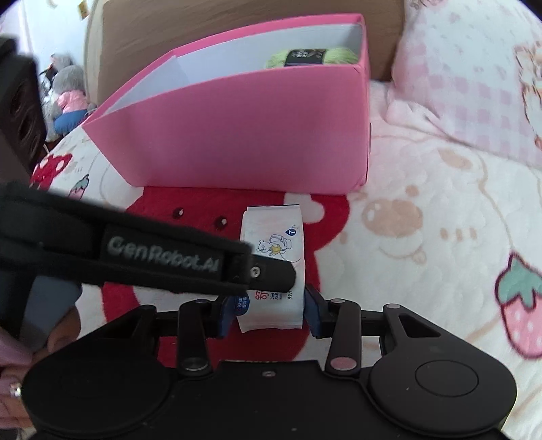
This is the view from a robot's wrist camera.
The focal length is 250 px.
From where the picture was taken, point 429,200 is about 17.0 cm away.
Between point 157,211 and point 345,288, the one more in the foreground is point 345,288.
In the real scene, the pink box at 236,135 and point 157,211 are separated by 12.5 cm, point to point.
